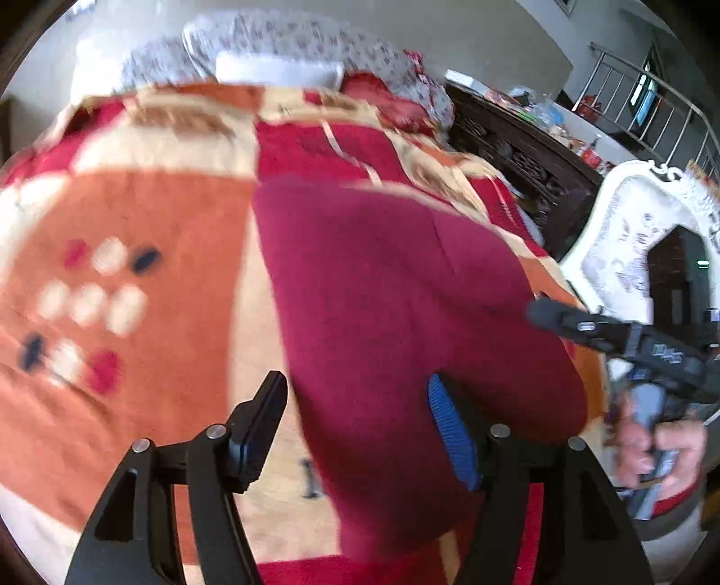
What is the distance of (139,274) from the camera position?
6.65 inches

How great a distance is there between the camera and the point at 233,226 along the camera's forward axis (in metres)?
0.229

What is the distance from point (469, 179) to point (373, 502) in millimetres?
686

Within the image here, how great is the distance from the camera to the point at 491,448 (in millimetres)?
67

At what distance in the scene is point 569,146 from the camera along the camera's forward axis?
0.870 meters

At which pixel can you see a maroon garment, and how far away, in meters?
(405, 323), 0.135 meters

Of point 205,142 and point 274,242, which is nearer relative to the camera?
point 274,242

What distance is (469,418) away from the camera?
0.265 feet

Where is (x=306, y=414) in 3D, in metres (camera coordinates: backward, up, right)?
(-0.110, -0.047, -0.022)

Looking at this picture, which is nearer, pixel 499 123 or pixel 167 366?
pixel 167 366

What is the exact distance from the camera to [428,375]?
0.123 metres

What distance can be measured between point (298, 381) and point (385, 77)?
1110 millimetres

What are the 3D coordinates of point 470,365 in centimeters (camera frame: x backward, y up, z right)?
(-13.0, -3.1, 5.7)

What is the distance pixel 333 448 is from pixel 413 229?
14.2cm

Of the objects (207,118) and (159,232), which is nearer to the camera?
(159,232)

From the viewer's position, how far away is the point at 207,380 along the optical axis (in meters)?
0.146

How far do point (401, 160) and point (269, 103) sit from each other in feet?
0.963

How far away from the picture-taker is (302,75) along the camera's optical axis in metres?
0.611
